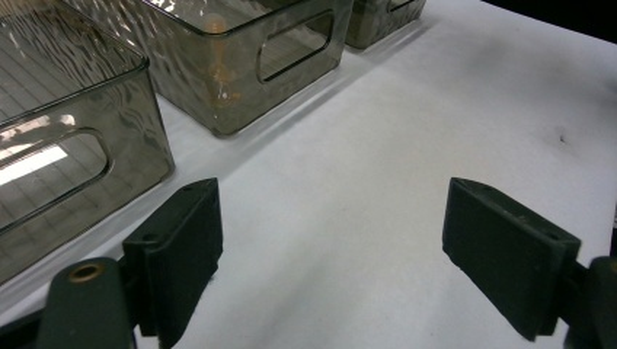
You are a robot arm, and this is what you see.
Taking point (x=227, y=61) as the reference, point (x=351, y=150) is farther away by 2.0 in.
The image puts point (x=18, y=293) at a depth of 5.7 in.
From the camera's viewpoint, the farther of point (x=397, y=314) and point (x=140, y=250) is point (x=397, y=314).
